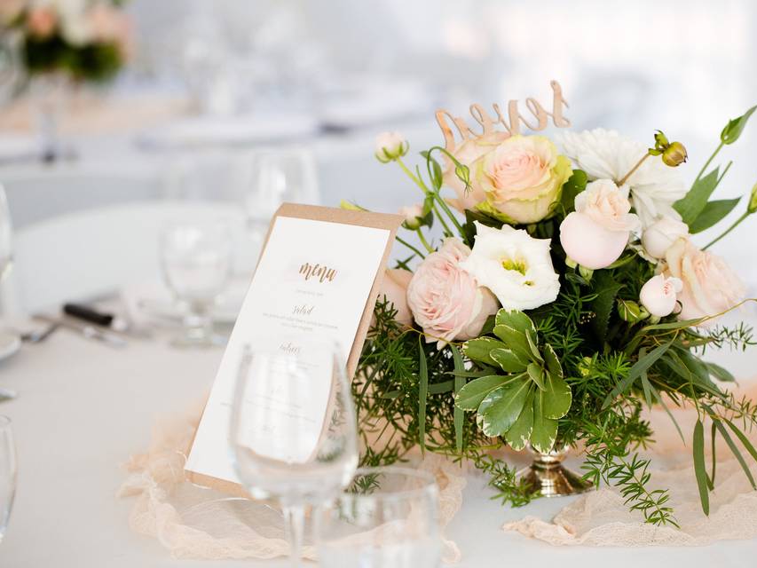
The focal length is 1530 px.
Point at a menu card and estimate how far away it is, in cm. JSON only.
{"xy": [300, 303], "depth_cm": 124.8}
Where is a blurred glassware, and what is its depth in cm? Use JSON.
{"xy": [197, 275], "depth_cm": 170.4}
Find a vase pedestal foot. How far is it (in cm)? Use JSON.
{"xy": [553, 477], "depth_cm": 127.3}
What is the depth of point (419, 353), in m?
1.235
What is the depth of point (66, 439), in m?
1.427
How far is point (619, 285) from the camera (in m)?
1.200
